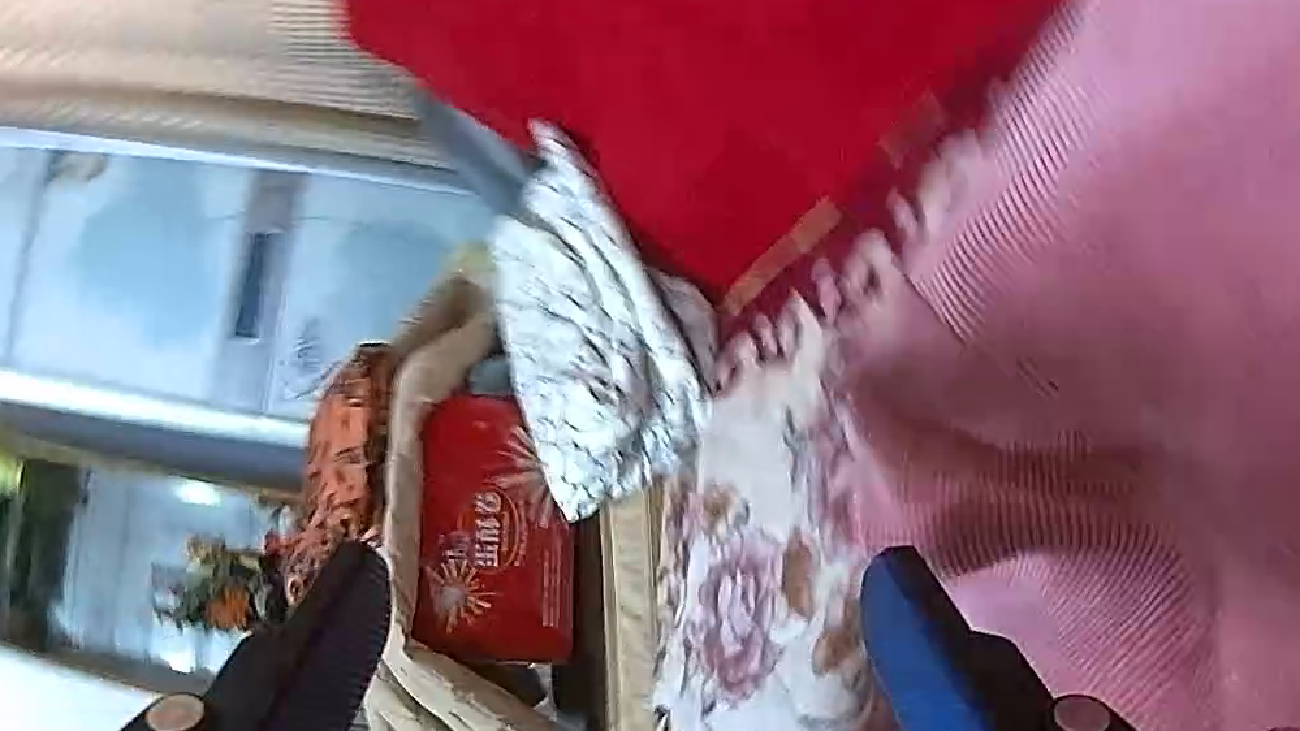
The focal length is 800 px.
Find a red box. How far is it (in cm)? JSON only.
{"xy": [495, 539], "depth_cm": 84.5}
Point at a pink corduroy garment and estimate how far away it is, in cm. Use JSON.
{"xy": [1283, 281], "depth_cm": 16.9}
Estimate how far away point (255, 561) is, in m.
1.445
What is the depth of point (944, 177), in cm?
37.7
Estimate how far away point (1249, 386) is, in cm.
18.0
